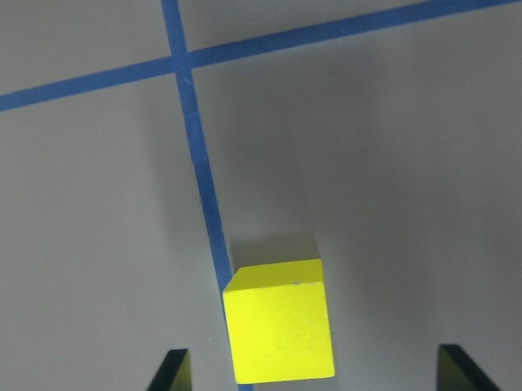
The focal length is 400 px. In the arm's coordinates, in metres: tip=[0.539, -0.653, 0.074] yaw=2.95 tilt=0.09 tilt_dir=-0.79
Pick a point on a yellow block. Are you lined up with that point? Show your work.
Yellow block: pixel (276, 312)
Spot straight below the gripper: (312, 323)
Error right in the picture ≈ -0.017 m
Error up in the picture ≈ 0.006 m
Picture right, in the arm's axes = (cos(yaw), sin(yaw)) = (cos(2.95), sin(2.95)) = (-0.982, 0.190)
Picture up, in the arm's axes = (-sin(yaw), cos(yaw)) = (-0.190, -0.982)
Move = error right · picture right + error up · picture up = -0.017 · (-0.982, 0.190) + 0.006 · (-0.190, -0.982) = (0.016, -0.009) m
New position = tip + move = (0.539, -0.653) + (0.016, -0.009) = (0.555, -0.662) m
Length of the move = √(0.016² + (-0.009)²) = 0.018 m
Lined up (within 0.02 m)? 0.018 < 0.02, so yes
